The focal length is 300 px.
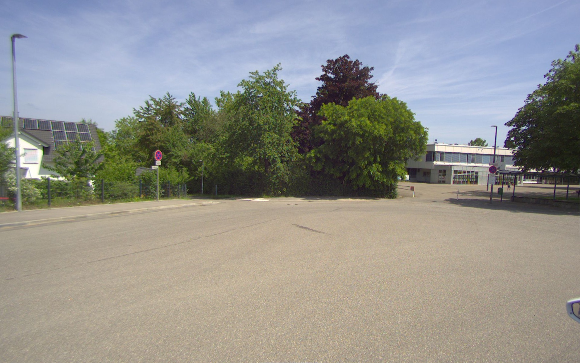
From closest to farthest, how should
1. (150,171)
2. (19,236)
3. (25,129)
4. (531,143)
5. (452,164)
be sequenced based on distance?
(19,236) < (150,171) < (531,143) < (25,129) < (452,164)

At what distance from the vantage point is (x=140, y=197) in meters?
17.3

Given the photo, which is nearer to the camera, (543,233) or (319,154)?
(543,233)

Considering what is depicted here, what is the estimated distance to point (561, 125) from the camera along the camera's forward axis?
1940 cm

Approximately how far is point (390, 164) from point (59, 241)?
79.2 feet

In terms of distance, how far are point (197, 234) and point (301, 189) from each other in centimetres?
2006

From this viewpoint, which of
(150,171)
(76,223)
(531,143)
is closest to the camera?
(76,223)

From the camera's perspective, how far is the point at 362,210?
1580cm

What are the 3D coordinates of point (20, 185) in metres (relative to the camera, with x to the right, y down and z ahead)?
(-10.78, 0.06, 11.80)

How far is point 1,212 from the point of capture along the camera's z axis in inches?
404

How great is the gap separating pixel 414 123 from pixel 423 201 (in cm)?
716

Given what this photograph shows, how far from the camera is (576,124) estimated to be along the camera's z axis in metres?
21.4

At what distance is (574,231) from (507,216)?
4.17 m

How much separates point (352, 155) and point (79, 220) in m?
20.2

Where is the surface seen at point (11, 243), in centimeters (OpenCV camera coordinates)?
(-612, 124, 648)

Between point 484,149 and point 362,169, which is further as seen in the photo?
point 484,149

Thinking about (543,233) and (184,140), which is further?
(184,140)

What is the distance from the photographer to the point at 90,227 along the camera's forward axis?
347 inches

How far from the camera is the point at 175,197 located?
19.6 meters

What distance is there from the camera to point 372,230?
9.35 metres

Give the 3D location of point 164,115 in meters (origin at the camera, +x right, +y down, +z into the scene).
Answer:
(-20.39, -10.49, 47.33)

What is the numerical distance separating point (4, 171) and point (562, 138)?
33081 millimetres

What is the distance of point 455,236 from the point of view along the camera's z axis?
342 inches
